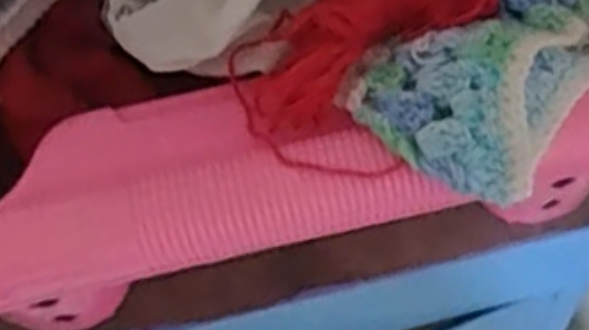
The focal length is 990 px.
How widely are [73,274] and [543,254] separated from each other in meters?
0.47

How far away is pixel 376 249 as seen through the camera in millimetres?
517

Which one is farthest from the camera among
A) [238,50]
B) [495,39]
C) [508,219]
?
[508,219]

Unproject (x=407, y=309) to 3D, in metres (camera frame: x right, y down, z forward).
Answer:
(0.084, 0.108, 0.740)

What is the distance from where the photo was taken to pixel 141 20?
0.32 meters

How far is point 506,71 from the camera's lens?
0.970 ft

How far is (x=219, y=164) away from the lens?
319 mm

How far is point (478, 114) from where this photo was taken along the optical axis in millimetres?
297

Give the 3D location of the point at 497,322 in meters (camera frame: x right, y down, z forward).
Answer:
(0.156, 0.121, 0.761)

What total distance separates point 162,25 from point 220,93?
0.04 m

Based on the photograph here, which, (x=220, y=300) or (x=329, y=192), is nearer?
(x=329, y=192)

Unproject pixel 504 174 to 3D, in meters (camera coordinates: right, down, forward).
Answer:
(0.064, 0.003, 0.298)

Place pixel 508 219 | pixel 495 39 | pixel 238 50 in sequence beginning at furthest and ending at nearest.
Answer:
pixel 508 219 > pixel 238 50 > pixel 495 39

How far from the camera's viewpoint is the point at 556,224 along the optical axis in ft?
1.71

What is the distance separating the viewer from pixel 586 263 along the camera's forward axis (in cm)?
74.3

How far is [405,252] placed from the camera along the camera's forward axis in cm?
51.7

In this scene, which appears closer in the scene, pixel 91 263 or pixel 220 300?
pixel 91 263

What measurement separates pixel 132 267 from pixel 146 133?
4.5 centimetres

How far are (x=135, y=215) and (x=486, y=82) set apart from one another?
0.386 feet

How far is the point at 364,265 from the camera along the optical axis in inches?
20.42

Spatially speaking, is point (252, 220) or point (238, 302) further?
point (238, 302)

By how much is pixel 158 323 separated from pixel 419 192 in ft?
0.78

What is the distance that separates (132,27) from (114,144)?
40 mm
